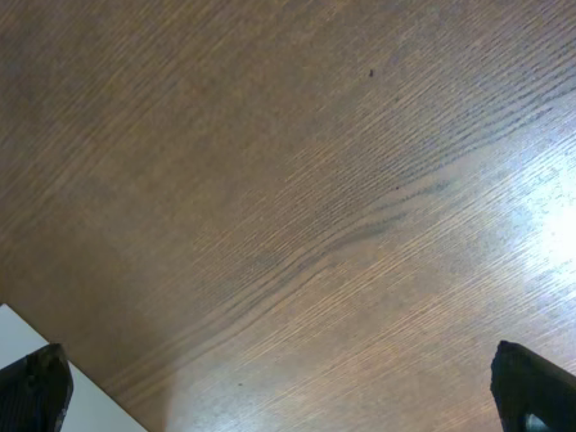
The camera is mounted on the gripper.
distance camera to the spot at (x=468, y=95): 27.0 cm.
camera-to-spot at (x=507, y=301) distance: 31.6 cm.
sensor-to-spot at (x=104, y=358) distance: 35.1 cm.
